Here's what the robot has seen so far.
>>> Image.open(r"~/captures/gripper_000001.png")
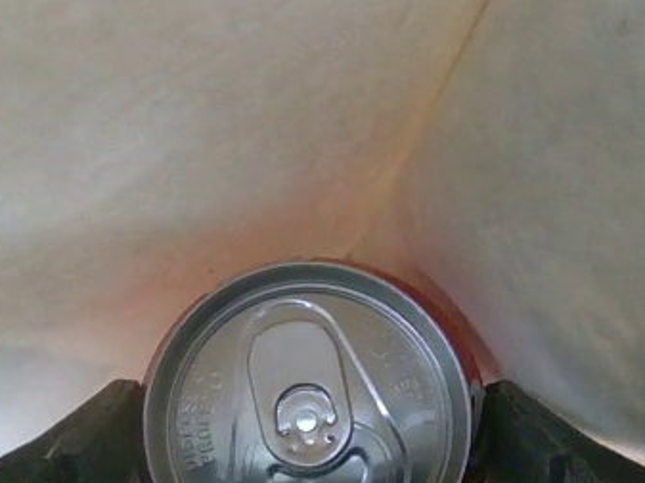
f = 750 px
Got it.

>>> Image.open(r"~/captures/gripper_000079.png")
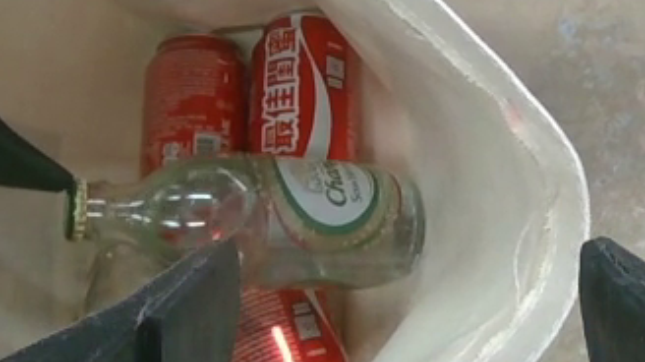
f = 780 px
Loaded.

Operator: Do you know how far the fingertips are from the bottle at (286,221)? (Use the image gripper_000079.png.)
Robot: About 218 mm.
